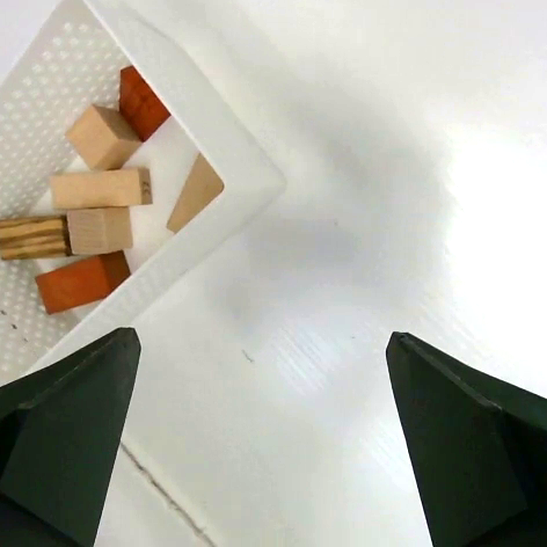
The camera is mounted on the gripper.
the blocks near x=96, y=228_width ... 0.042 meters
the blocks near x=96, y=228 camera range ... 0.305 meters
